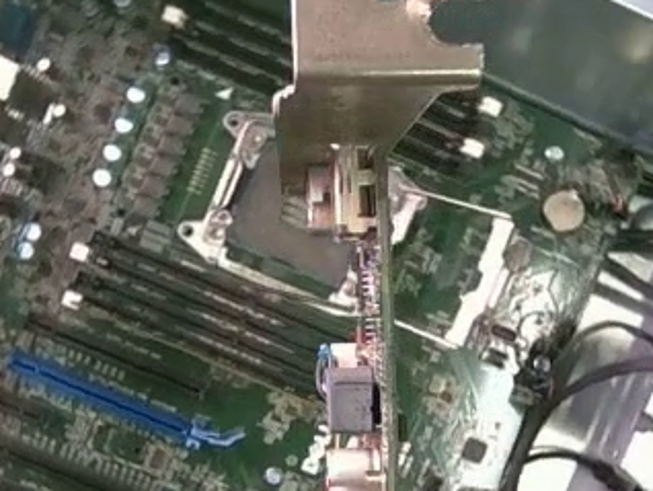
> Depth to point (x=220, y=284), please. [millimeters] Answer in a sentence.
Point (x=220, y=284) sits 382 millimeters from the camera.
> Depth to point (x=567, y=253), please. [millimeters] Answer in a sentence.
Point (x=567, y=253) sits 393 millimeters from the camera.
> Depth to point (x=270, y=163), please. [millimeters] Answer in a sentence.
Point (x=270, y=163) sits 387 millimeters from the camera.
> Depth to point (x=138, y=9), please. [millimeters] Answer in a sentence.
Point (x=138, y=9) sits 388 millimeters from the camera.
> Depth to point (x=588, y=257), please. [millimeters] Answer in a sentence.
Point (x=588, y=257) sits 394 millimeters from the camera.
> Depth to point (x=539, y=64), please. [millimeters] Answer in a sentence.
Point (x=539, y=64) sits 344 millimeters from the camera.
